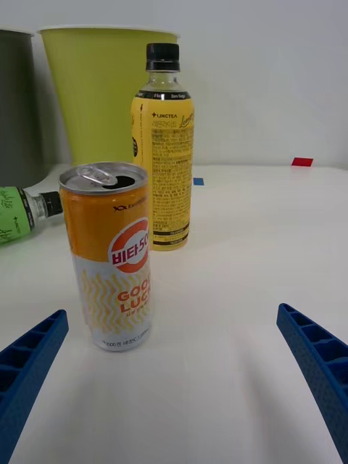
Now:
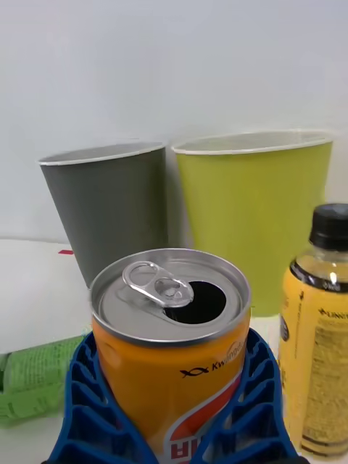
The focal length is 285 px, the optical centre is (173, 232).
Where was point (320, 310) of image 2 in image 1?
[152, 114]
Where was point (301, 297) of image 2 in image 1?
[141, 108]
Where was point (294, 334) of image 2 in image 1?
[140, 143]
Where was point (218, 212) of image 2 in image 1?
[86, 90]
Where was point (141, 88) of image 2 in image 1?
out of view
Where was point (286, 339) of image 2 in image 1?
[136, 154]
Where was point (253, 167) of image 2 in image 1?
[111, 44]
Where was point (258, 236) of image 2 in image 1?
[121, 114]
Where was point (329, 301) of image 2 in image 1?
[158, 106]
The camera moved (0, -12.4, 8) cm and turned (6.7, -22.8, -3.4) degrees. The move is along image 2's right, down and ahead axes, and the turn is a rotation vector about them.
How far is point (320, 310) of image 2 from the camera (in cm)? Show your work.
Match in image 1: (152, 114)
Lens distortion: small
Corrected for the turn = (152, 114) rotated by (-6.7, 22.8, 3.4) degrees = (274, 149)
Disparity in y = 149 - 310 = -161 px
Pixels from centre = 149 - 232 = -83 px
Depth = (focal length * move down - pixels from centre * move ahead) / disparity = (285 * (-12.4) - (-83) * 8) / (-161) = (-3534 - (-664)) / (-161) = -2870 / (-161) = 17.8 cm
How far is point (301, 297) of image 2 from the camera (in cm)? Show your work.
Match in image 1: (141, 108)
Lens distortion: small
Corrected for the turn = (141, 108) rotated by (-6.7, 22.8, 3.4) degrees = (262, 144)
Disparity in y = 144 - 297 = -153 px
Pixels from centre = 144 - 232 = -88 px
Depth = (focal length * move down - pixels from centre * move ahead) / disparity = (285 * (-12.4) - (-88) * 8) / (-153) = (-3534 - (-704)) / (-153) = -2830 / (-153) = 18.5 cm
